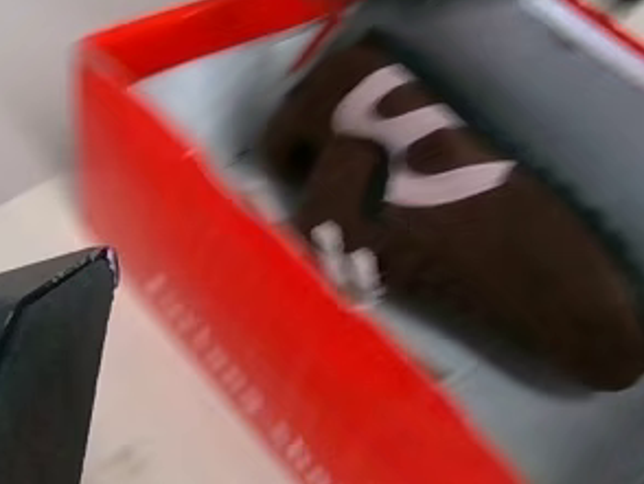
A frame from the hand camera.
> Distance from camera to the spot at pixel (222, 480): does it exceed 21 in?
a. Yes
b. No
b. No
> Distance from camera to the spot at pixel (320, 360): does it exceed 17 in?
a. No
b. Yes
a. No
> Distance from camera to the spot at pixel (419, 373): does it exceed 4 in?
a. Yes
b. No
a. Yes
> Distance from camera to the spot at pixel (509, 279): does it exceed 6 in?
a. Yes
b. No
a. Yes
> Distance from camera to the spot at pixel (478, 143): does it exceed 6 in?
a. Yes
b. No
a. Yes
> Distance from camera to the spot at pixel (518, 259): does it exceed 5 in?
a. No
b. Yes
b. Yes
